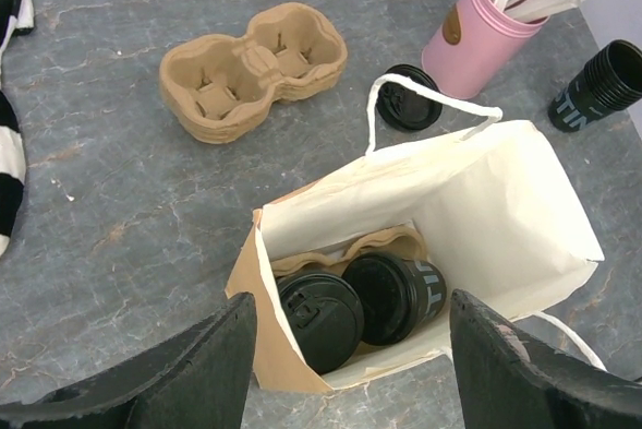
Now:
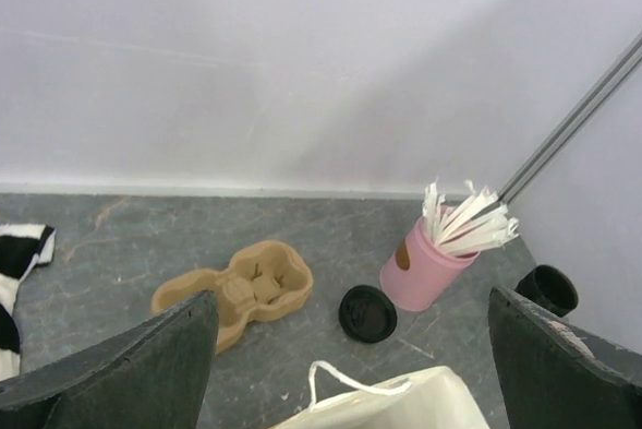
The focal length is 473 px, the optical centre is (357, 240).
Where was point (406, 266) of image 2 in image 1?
[455, 40]
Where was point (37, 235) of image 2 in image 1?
out of view
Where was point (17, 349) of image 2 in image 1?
[16, 128]
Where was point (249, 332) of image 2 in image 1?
[275, 115]
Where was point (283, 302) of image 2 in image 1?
[314, 76]
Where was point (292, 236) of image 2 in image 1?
[318, 7]
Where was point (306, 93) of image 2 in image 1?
out of view
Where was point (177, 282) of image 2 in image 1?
[186, 48]
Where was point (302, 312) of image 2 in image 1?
[334, 95]
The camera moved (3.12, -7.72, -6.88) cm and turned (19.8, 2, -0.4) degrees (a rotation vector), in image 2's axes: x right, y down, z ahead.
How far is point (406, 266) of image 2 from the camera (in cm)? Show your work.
Match in image 1: (455, 40)
Lens distortion: small
Without the rotation = (455, 40) rotated by (-19.8, -2, 0.4) degrees = (432, 215)
Parallax in y = 215 - 266 = -51 px
Pixels from centre = 215 - 240 = -25 px
Depth = (focal length * move down - pixels from centre * move ahead) / parallax = (473 * (-7.72) - (-25) * (-6.88)) / (-51) = (-3651.56 - 172) / (-51) = -3823.56 / (-51) = 75.0 cm
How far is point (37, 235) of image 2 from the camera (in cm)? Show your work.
Match in image 1: out of view, so can't triangulate
Depth by eye ≈ 60.4 cm
